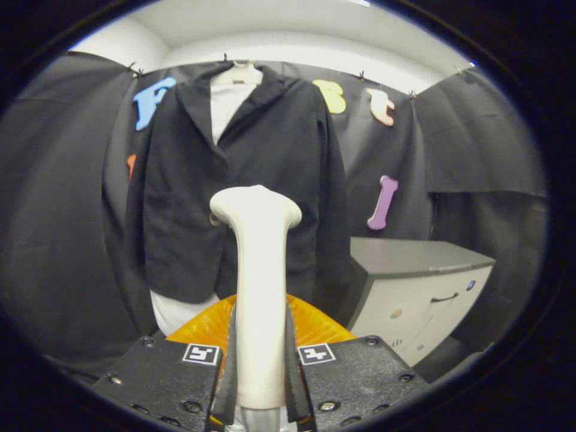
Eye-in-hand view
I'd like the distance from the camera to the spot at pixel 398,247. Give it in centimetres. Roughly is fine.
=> 50
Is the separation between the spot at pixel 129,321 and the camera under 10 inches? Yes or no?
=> no
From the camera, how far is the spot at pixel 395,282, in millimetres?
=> 318
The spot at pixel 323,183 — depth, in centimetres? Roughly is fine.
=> 38
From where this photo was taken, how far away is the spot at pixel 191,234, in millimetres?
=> 321
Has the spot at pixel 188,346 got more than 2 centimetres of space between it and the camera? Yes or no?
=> yes
